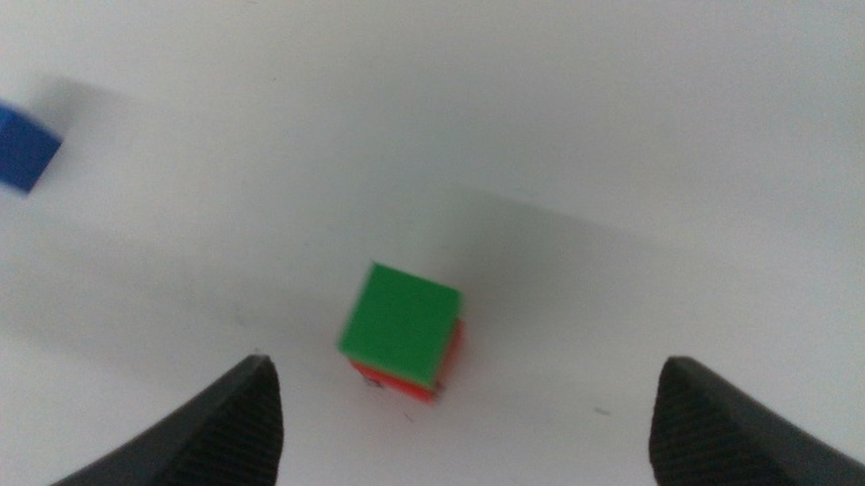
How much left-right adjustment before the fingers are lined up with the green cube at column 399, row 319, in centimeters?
About 2.4 cm left.

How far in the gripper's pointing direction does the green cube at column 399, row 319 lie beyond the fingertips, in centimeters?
It's 16.8 cm.

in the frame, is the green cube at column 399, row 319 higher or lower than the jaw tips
The green cube at column 399, row 319 is higher in the frame.

